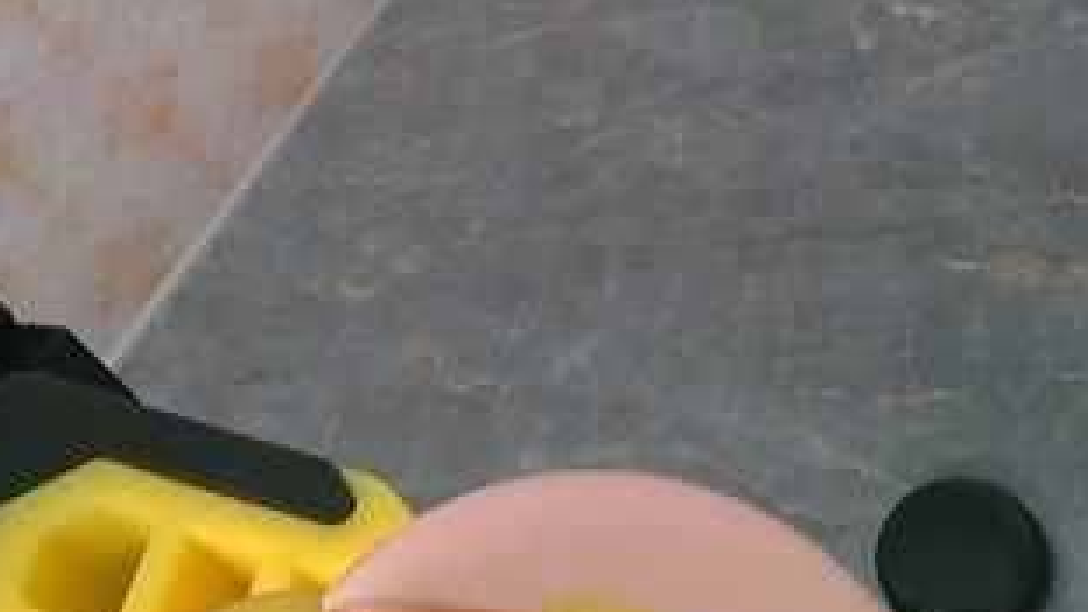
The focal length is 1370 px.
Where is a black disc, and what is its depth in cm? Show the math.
Position in the image: (963, 554)
Opposite edges: (876, 561), (1051, 561)
Apparent span = 1051 − 876 = 175 px
Physical span ≈ 4.8 cm
Distance = focal length × physical span / apparent span = 1370 × 4.8 / 175 = 37.6 cm
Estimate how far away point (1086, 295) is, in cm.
43.7
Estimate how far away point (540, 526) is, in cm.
10.2
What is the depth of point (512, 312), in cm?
56.7
